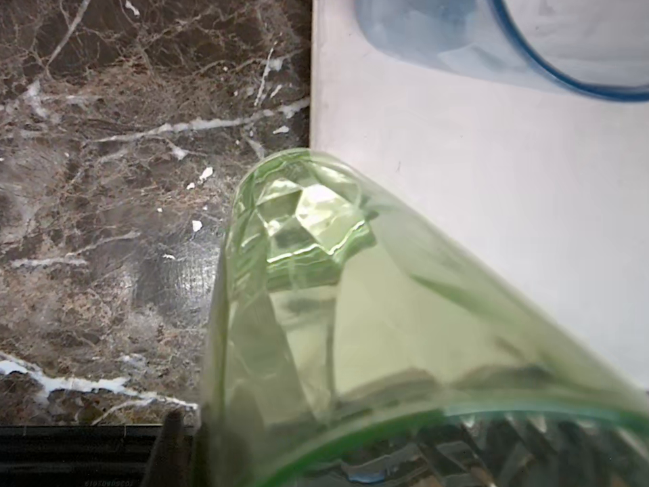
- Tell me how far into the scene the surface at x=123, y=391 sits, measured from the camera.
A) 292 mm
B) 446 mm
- A
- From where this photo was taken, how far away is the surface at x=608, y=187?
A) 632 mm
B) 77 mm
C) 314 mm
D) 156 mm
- C
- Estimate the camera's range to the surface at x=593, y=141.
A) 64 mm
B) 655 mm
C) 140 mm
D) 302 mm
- D
